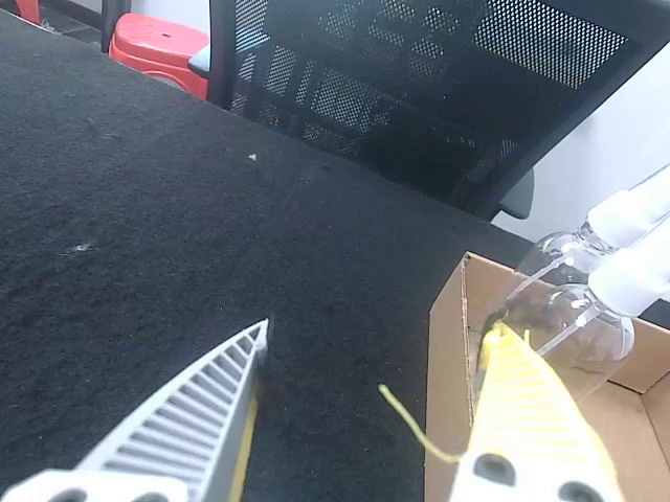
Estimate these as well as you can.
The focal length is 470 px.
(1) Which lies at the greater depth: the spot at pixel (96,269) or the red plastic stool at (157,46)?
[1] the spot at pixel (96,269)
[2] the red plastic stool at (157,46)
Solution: [2]
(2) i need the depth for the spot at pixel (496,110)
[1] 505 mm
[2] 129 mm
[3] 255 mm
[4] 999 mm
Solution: [1]
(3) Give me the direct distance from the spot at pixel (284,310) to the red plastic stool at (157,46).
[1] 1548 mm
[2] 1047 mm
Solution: [2]
